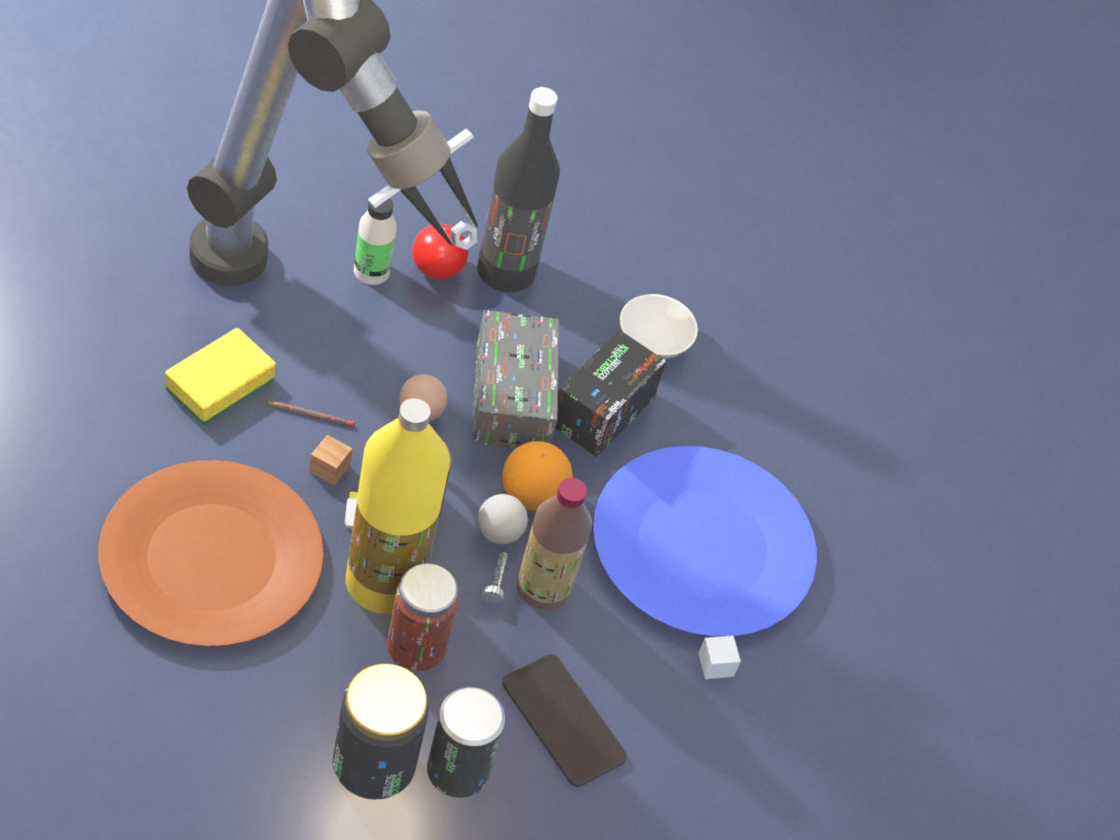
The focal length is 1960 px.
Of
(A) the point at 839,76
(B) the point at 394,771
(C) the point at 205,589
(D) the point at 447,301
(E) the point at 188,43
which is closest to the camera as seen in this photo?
(B) the point at 394,771

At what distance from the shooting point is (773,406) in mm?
2423

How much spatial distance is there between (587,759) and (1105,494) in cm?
78.5

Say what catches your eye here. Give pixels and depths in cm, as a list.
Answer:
- block (719, 657): 214.7 cm
- box (515, 380): 229.8 cm

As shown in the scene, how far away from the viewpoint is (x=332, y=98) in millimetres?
2623

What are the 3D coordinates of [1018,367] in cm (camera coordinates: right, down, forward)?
(59.4, -6.8, 253.3)

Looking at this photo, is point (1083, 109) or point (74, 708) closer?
point (74, 708)

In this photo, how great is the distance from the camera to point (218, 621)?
2.097 metres

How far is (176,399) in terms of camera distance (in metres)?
2.278

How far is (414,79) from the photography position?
105.17 inches

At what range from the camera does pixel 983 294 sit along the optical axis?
2.603 meters

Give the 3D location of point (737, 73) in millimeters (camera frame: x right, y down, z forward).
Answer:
(254, -495, 2790)

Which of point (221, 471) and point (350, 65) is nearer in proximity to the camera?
point (350, 65)

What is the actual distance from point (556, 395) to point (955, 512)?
508mm

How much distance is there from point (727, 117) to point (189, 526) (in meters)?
1.011

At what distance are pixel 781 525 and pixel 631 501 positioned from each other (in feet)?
0.591

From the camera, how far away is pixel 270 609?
2.114 meters

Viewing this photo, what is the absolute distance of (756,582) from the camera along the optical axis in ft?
7.387
